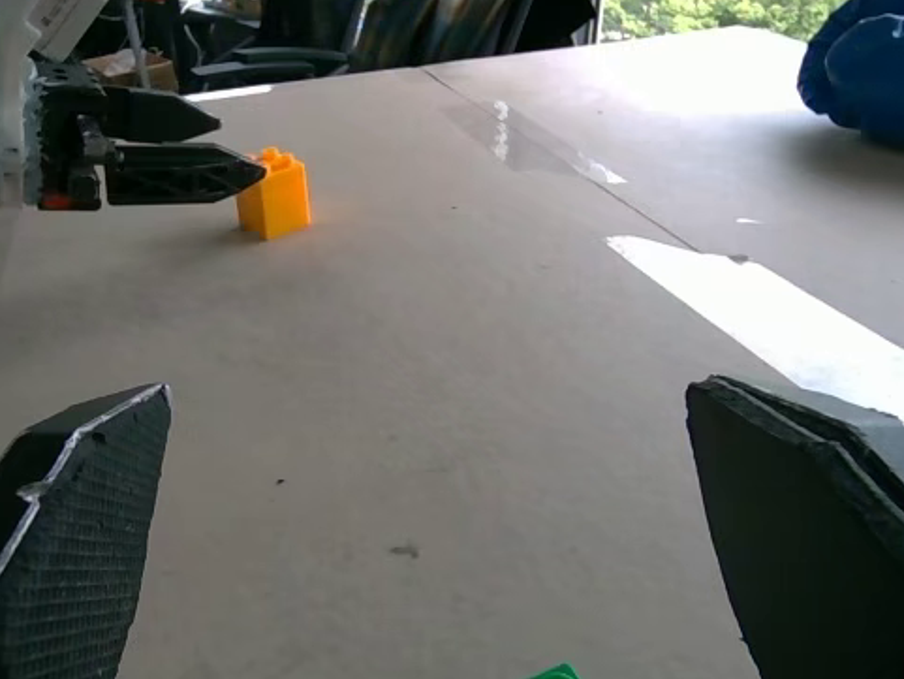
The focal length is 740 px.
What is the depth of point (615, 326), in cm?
33.3
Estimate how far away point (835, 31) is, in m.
0.509
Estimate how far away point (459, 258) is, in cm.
39.6
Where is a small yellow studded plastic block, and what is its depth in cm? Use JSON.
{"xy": [273, 209], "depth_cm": 42.3}
